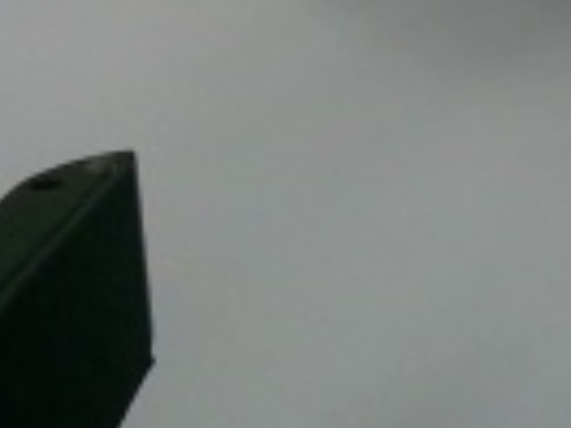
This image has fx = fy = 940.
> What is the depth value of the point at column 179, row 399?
The depth of the point at column 179, row 399 is 20.5 cm.
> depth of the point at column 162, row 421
Relative to the camera, the point at column 162, row 421 sits at a depth of 20.2 cm.
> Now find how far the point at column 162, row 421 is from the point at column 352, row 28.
Measured in 3D, the distance from the point at column 352, row 28 to the point at column 162, row 421 is 14.4 cm.
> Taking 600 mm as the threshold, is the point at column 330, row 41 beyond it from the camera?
no
